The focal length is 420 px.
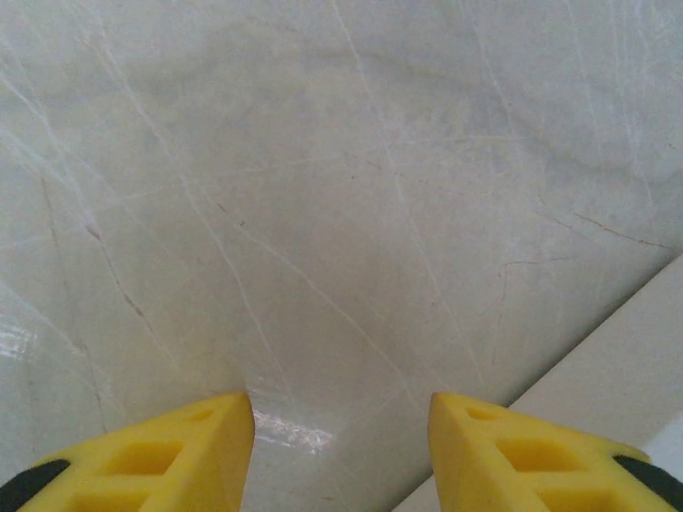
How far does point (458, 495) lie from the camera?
0.073 m

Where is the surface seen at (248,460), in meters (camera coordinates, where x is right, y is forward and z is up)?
(-0.019, 0.090, -0.044)

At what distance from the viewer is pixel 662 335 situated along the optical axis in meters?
0.099

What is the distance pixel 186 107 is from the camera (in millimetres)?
72

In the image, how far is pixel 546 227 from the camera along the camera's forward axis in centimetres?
9.9

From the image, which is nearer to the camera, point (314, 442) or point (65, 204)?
point (65, 204)

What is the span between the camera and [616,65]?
0.091 meters

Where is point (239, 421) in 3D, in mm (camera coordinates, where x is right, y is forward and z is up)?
(-19, 84, -33)

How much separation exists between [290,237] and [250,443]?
47 millimetres

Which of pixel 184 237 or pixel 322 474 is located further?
pixel 322 474

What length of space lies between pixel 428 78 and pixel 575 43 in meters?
0.034

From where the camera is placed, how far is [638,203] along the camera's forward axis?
104 mm

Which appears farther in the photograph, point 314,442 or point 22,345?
point 314,442

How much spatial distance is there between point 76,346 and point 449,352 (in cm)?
8.1

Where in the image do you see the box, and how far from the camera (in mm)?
(631, 363), 100 mm

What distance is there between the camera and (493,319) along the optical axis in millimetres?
103

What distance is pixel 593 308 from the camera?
0.110m
